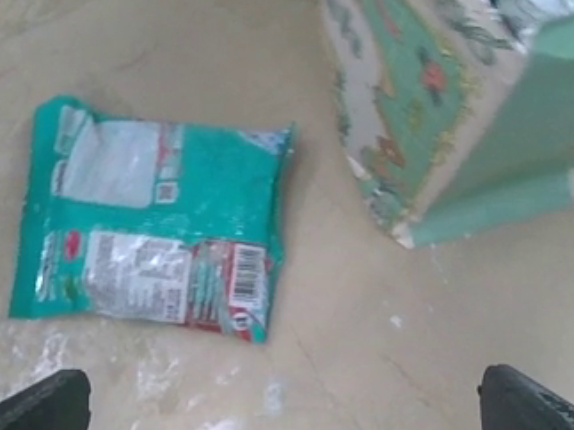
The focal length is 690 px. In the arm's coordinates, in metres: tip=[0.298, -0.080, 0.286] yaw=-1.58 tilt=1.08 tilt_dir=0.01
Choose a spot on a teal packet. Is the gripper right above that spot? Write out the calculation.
Teal packet: pixel (150, 231)
Going straight down, the gripper lands at: (316, 422)
Error right in the picture ≈ -0.094 m
Error up in the picture ≈ 0.104 m
Picture right, in the arm's axes = (cos(yaw), sin(yaw)) = (cos(-1.58), sin(-1.58)) = (-0.009, -1.000)
Picture up, in the arm's axes = (-sin(yaw), cos(yaw)) = (1.000, -0.009)
Move = error right · picture right + error up · picture up = -0.094 · (-0.009, -1.000) + 0.104 · (1.000, -0.009) = (0.105, 0.093) m
Target = tip + move = (0.298, -0.080) + (0.105, 0.093) = (0.403, 0.013) m
Distance to move = √(0.105² + 0.093²) = 0.140 m
Lined up (within 0.02 m)? 0.140 ≥ 0.02, so no
